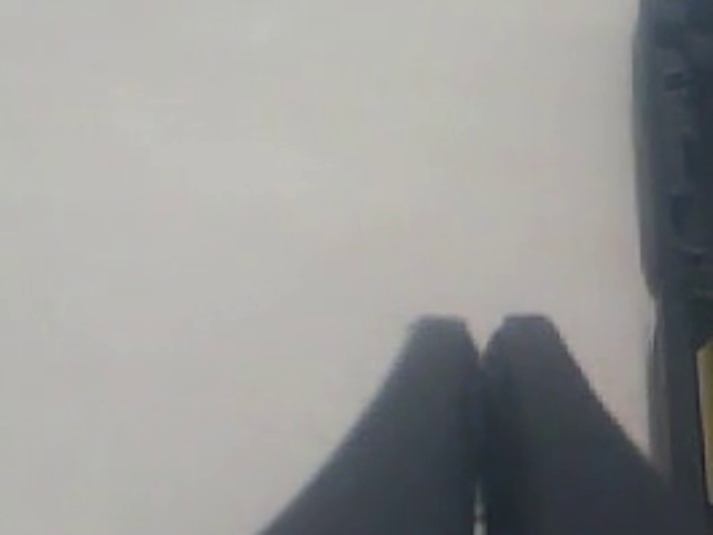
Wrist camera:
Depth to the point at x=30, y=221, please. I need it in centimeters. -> 44.7
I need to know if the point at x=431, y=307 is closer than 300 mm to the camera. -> nope
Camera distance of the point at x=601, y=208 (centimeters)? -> 48.2
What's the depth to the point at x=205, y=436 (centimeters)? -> 38.1
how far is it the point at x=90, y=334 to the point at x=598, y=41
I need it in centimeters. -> 28.4
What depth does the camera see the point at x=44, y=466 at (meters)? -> 0.368
